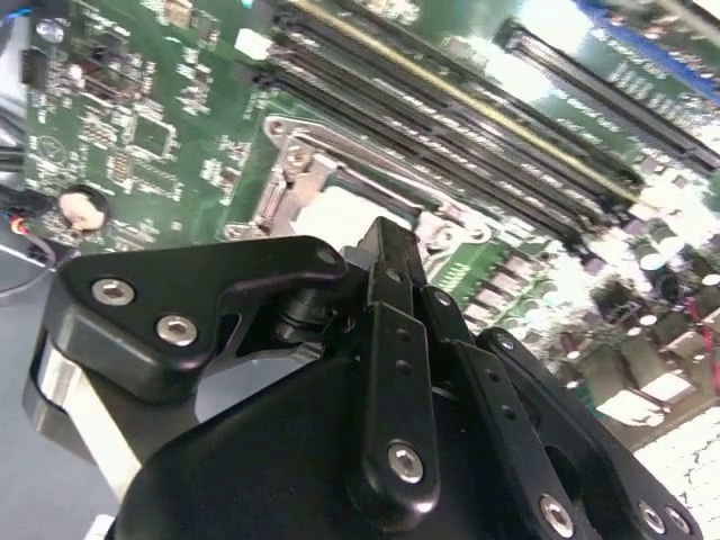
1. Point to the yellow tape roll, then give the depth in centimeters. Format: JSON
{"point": null, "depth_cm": null}
2. Can you see the cpu? Format: JSON
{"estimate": true}
